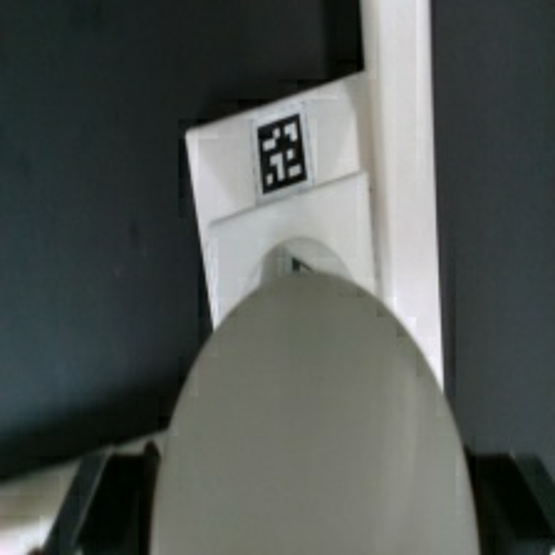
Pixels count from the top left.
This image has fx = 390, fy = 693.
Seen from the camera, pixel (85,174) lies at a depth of 19.2 cm.
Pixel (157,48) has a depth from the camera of 18.3 cm.
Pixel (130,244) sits 19.8 cm from the camera.
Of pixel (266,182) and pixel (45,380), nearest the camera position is pixel (266,182).
